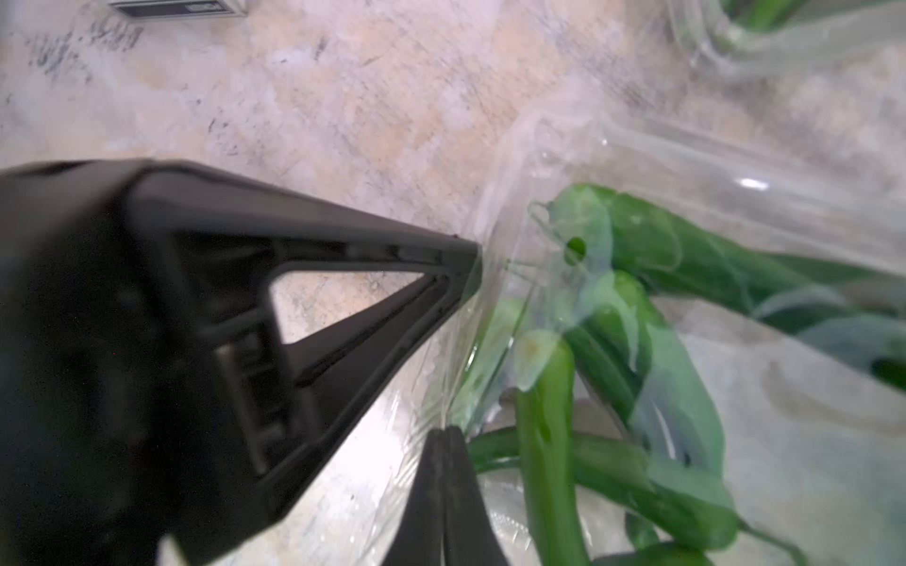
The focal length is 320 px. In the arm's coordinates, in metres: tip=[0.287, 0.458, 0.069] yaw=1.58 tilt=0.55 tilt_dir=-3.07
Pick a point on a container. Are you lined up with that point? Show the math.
Container: pixel (759, 427)
Where the gripper would land: (448, 395)
Gap right in the image ≈ 0.144 m
Gap up in the image ≈ -0.011 m
Image right, in the arm's axes = (cos(yaw), sin(yaw)) = (cos(1.58), sin(1.58)) = (-0.009, 1.000)
Image up, in the arm's axes = (-sin(yaw), cos(yaw)) = (-1.000, -0.009)
Move = gap right × image right + gap up × image up = 0.144 × (-0.009, 1.000) + (-0.011) × (-1.000, -0.009) = (0.010, 0.144) m
Target = tip + move = (0.287, 0.458) + (0.010, 0.144) = (0.297, 0.602) m
Distance to move = √(0.010² + 0.144²) = 0.144 m
Lined up (within 0.02 m)? 0.144 ≥ 0.02, so no
